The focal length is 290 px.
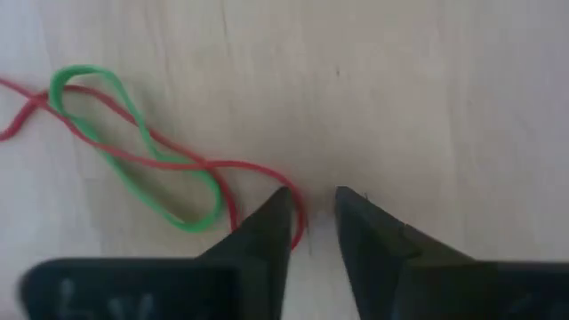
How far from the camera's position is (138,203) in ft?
0.287

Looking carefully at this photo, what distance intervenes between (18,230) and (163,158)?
0.054 m

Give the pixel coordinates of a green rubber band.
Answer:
(133,141)

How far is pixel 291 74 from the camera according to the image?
0.261ft

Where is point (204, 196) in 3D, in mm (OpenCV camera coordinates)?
(-23, 12, 86)

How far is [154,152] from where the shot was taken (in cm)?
8.4

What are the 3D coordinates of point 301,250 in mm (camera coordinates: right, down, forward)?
(6, 29, 87)

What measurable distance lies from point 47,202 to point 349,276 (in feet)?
0.311

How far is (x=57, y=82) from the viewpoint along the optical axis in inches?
3.18

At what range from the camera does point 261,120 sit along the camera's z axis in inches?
3.22

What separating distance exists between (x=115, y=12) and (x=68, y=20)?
14mm

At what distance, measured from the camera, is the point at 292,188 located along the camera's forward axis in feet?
0.277

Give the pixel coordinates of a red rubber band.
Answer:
[233, 164]

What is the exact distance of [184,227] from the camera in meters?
0.087

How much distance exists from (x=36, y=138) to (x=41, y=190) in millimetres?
16

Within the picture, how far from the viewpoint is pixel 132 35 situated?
8.0 cm
